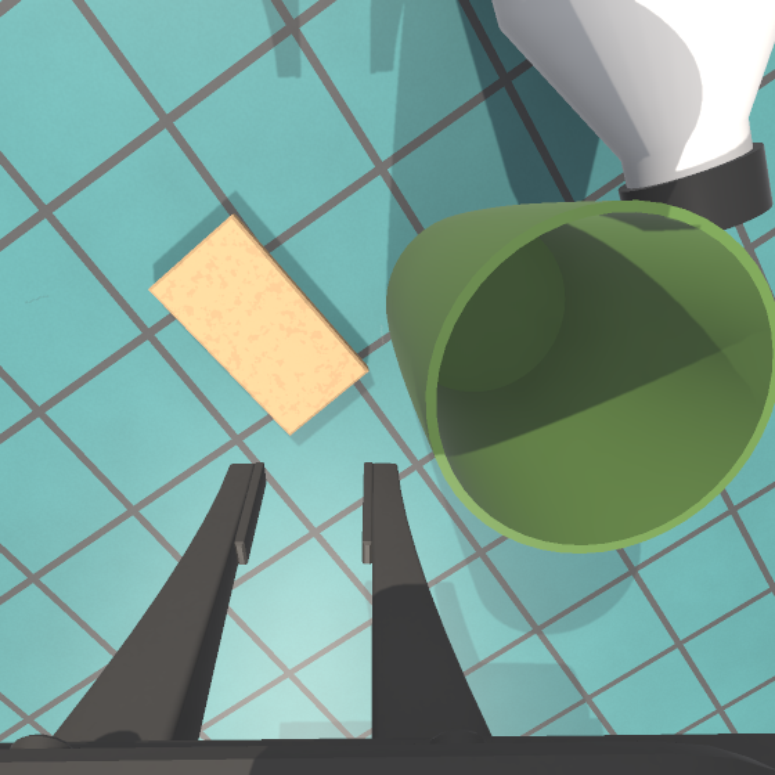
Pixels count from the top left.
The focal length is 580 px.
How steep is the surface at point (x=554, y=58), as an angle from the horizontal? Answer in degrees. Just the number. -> 83
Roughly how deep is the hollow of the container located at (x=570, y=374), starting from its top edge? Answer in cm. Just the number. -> 8
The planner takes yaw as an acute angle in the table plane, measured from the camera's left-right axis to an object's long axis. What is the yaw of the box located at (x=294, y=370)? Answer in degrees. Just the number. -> 51
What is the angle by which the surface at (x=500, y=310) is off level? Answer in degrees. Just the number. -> 0
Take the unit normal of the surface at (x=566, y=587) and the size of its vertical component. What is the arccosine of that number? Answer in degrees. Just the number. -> 0
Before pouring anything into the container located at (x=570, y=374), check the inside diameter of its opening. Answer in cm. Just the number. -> 5
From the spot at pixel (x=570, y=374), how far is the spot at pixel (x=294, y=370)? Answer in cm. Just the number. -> 7
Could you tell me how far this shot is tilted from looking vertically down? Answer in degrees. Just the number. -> 18
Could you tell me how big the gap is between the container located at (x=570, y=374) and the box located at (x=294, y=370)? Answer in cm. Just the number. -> 1
